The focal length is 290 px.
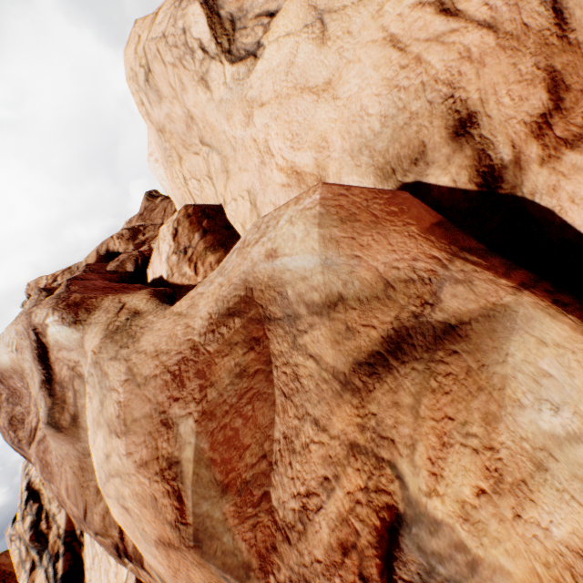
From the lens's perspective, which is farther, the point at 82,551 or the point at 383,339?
the point at 82,551

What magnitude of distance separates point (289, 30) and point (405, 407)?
8089 millimetres

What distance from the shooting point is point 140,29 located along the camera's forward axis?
33.6 ft

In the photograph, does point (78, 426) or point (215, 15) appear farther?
point (215, 15)

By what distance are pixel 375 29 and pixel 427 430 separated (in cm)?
613

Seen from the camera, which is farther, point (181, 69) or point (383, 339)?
point (181, 69)

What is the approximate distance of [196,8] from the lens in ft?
26.4

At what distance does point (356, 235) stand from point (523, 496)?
3126mm

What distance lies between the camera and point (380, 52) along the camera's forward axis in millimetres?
4809

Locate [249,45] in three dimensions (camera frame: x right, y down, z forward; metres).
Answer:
(-1.07, -6.23, 7.37)

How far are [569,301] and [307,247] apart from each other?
296 centimetres

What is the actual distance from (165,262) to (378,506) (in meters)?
7.85

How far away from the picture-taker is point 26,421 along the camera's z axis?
9.55 meters

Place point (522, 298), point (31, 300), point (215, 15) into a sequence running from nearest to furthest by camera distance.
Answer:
point (522, 298) → point (215, 15) → point (31, 300)

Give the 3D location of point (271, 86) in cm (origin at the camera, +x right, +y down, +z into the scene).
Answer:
(-45, -469, 665)

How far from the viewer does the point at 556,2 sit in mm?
3760

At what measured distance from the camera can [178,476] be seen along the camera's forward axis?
3.83 meters

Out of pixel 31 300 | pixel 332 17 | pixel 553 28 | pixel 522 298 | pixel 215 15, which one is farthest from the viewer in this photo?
pixel 31 300

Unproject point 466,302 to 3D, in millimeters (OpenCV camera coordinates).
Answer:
(2021, 131, 3359)

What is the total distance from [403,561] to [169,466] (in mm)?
2984

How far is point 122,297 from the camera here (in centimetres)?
665

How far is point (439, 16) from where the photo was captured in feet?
14.2

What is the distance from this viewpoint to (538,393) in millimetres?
2990
